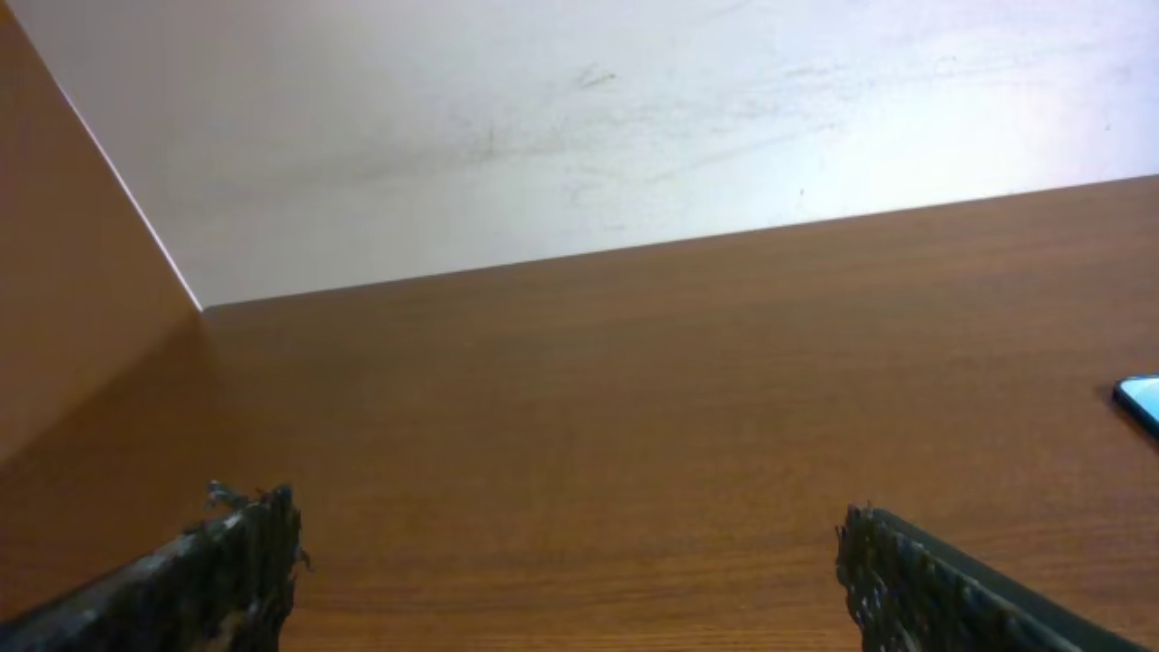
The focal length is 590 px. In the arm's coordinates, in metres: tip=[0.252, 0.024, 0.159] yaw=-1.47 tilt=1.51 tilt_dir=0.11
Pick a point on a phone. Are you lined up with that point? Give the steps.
Phone: pixel (1132, 401)
Spot straight below the gripper: below the picture
Error right in the picture ≈ 0.270 m
Error up in the picture ≈ 0.187 m
Picture right, in the arm's axes = (cos(yaw), sin(yaw)) = (cos(-1.47), sin(-1.47)) = (0.101, -0.995)
Picture up, in the arm's axes = (-sin(yaw), cos(yaw)) = (0.995, 0.101)
Move = error right · picture right + error up · picture up = 0.270 · (0.101, -0.995) + 0.187 · (0.995, 0.101) = (0.213, -0.250) m
Target = tip + move = (0.252, 0.024) + (0.213, -0.250) = (0.465, -0.226) m
Length of the move = √(0.213² + (-0.250)²) = 0.328 m
Lined up (within 0.02 m)? 0.328 ≥ 0.02, so no
